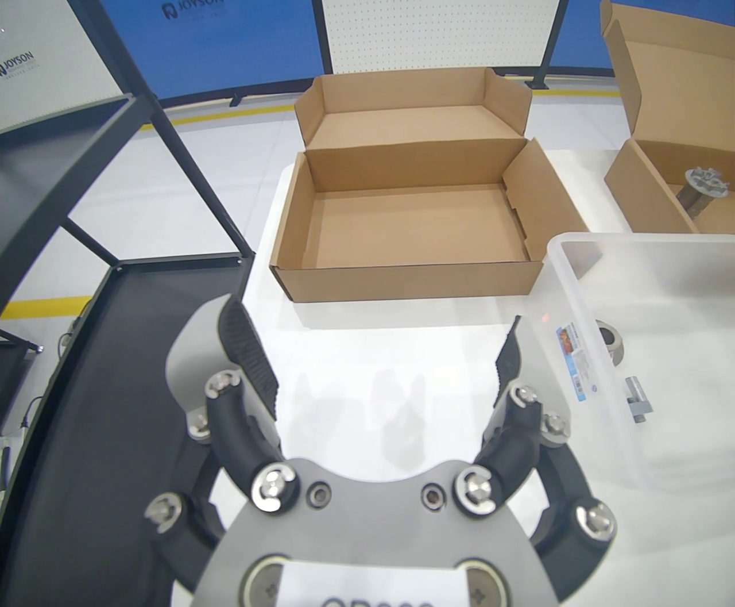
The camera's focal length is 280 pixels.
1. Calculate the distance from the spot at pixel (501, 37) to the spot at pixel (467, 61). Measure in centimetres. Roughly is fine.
18 centimetres
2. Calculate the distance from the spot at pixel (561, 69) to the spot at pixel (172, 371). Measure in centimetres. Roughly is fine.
245 centimetres
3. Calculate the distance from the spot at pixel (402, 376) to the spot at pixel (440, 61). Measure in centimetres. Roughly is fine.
164 centimetres
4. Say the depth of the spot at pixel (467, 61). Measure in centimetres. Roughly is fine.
127 centimetres
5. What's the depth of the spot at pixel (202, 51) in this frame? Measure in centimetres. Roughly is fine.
149 centimetres
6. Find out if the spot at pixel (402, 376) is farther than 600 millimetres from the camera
Nope
